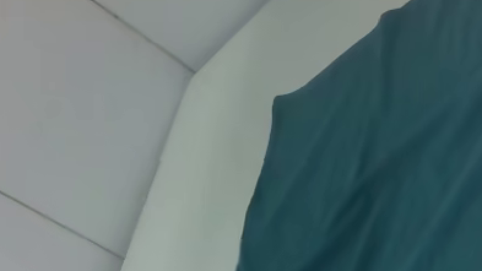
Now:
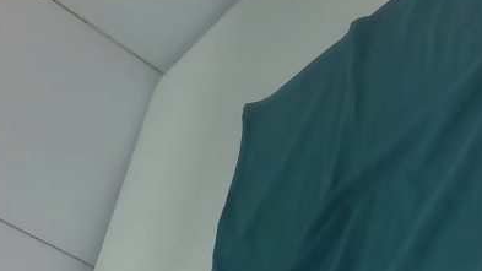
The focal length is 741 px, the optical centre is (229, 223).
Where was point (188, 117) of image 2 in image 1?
[218, 111]
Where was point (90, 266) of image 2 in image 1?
[119, 258]
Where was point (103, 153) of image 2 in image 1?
[134, 148]
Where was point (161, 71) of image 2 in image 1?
[193, 70]
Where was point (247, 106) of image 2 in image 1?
[277, 98]
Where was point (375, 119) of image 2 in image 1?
[403, 108]
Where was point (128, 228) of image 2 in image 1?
[157, 220]
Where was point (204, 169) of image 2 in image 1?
[232, 162]
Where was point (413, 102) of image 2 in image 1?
[440, 90]
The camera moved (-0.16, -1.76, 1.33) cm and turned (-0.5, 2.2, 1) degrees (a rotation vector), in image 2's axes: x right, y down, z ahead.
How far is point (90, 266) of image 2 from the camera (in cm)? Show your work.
Same point in image 1: (119, 258)
Lens distortion: small
With the camera's turn undone = (119, 258) rotated by (0.5, -2.2, -1) degrees = (90, 254)
Shift in y = 254 - 266 = -12 px
Pixels from centre = 254 - 223 = 31 px
Depth = (focal length × move down - pixels from centre × move ahead) / shift = (741 × (-1.76) - 31 × 1.33) / (-12) = (-1304.16 - 41.23) / (-12) = -1345.39 / (-12) = 112.1 cm
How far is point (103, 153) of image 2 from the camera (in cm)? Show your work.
Same point in image 1: (134, 148)
Lens distortion: small
With the camera's turn undone = (134, 148) rotated by (0.5, -2.2, -1) degrees = (103, 143)
Shift in y = 143 - 153 = -10 px
Pixels from centre = 143 - 223 = -80 px
Depth = (focal length × move down - pixels from centre × move ahead) / shift = (741 × (-1.76) - (-80) × 1.33) / (-10) = (-1304.16 - (-106.4)) / (-10) = -1197.76 / (-10) = 119.8 cm
